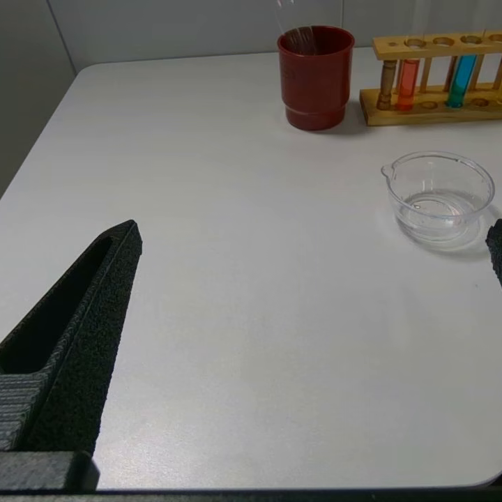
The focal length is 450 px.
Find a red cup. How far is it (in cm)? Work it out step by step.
Location: (315, 74)
Edges: (281, 78), (349, 78)
Apparent size = 349 − 281 = 68 px
Actual size ≈ 7.3 cm
Depth = focal length × actual size / apparent size = 450 × 7.3 / 68 = 48.3 cm
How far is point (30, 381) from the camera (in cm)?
7.3
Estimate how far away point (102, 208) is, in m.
0.439
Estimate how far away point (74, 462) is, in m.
0.062
